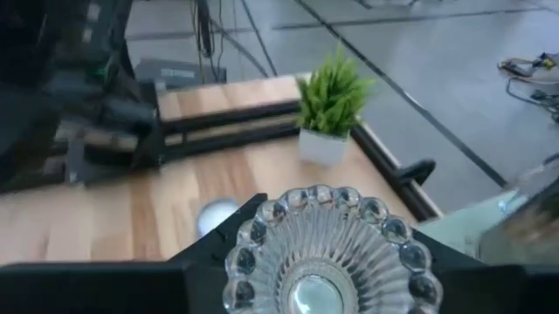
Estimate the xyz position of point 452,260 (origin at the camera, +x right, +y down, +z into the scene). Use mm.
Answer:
(37, 22, 61)

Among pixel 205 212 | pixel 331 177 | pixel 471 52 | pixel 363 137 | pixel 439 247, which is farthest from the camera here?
pixel 471 52

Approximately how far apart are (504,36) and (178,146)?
4.248 metres

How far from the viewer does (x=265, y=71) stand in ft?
7.546

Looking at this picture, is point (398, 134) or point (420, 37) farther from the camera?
point (420, 37)

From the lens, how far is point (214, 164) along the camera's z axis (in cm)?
42.5

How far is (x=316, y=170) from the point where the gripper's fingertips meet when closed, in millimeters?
329

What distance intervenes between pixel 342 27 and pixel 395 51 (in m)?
0.636

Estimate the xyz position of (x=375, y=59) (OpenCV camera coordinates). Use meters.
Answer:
(0.891, -0.919, 2.626)

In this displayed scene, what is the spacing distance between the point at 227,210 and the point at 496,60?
3542 mm

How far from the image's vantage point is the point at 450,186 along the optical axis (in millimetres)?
1653

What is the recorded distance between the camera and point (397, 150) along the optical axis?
1.827 metres

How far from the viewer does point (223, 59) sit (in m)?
2.349

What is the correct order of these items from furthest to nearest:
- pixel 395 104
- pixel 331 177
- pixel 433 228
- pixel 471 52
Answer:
pixel 471 52 → pixel 395 104 → pixel 331 177 → pixel 433 228

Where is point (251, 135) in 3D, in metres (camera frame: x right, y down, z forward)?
(-0.045, -0.037, 0.456)

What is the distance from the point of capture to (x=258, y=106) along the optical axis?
506 mm

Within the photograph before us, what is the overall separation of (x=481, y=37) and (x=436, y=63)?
108.7cm

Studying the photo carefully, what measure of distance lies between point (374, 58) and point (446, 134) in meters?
1.068

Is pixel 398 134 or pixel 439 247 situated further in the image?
pixel 398 134

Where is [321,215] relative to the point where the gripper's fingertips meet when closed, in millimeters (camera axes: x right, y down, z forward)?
(2, -2, -26)

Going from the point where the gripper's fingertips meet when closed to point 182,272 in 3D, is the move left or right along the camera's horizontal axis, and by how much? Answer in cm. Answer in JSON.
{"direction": "left", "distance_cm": 2.3}

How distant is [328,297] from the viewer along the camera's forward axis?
3.16 inches

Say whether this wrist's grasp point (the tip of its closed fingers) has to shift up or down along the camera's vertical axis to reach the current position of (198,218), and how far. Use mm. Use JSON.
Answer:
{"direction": "down", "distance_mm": 51}

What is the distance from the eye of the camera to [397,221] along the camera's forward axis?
0.080 m

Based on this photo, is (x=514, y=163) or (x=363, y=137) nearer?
(x=363, y=137)

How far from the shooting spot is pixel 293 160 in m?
0.444

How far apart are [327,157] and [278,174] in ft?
0.254
